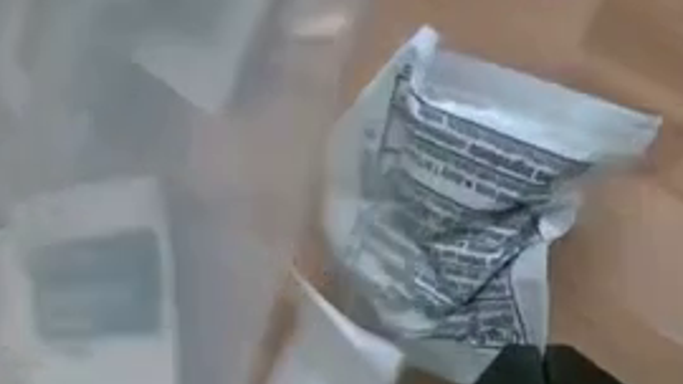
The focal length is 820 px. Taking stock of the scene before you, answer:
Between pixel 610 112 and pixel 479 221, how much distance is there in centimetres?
2.5

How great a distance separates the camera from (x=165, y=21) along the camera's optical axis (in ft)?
0.527

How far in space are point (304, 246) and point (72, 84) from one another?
0.218ft

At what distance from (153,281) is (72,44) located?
0.171ft

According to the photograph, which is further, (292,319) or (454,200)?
(292,319)

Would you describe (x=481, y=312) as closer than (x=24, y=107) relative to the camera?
Yes

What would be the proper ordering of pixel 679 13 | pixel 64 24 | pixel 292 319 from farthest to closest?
1. pixel 64 24
2. pixel 292 319
3. pixel 679 13

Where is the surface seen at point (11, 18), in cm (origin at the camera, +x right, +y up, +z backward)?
(-7.0, 3.7, -19.3)

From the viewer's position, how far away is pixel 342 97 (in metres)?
0.139

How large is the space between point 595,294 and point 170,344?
8.4 cm

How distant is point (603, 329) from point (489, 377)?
0.030 metres

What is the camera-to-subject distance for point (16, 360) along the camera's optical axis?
18.9 centimetres

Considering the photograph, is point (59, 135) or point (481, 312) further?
point (59, 135)

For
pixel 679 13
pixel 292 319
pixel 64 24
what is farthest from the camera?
pixel 64 24

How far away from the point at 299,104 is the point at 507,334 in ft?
0.172

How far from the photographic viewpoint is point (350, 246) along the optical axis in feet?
0.450

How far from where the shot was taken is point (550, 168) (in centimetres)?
11.6

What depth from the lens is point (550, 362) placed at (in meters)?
0.096

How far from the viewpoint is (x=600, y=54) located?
0.375 ft

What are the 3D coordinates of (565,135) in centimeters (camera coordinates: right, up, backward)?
(3.2, 0.8, -11.5)

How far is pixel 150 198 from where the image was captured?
164 millimetres

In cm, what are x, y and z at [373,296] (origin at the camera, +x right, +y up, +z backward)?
(0.6, -1.7, -13.4)

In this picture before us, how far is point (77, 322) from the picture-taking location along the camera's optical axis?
176 millimetres
